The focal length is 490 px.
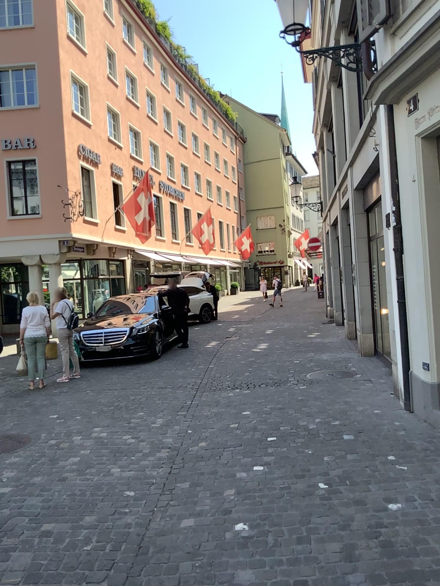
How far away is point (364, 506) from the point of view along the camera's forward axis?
10.4 ft

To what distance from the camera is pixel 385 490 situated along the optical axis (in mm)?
3367

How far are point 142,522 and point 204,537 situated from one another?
491 millimetres

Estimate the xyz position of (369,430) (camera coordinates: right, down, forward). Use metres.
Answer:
(1.41, 1.32, 4.63)

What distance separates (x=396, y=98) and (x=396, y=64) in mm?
448

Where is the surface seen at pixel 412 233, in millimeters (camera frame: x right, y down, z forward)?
(1837, -555, 4676)

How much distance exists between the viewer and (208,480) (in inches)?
150

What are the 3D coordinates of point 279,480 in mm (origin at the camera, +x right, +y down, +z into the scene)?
(443, 1430, 3678)

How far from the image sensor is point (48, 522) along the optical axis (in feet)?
10.8

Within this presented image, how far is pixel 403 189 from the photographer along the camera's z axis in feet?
16.0

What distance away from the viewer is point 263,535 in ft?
9.65

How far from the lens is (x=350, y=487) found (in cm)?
345

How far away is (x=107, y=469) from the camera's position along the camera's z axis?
13.7ft

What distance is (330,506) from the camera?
321 cm
